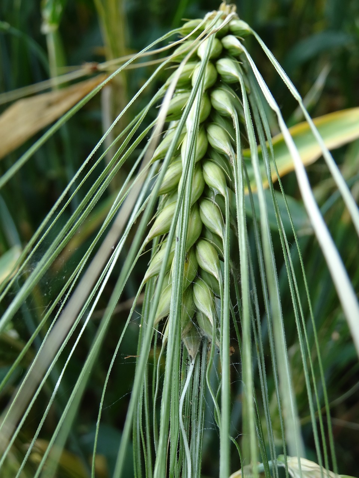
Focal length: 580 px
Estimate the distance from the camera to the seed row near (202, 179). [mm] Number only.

116

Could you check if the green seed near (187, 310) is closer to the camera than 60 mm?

No.

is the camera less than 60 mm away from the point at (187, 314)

No.

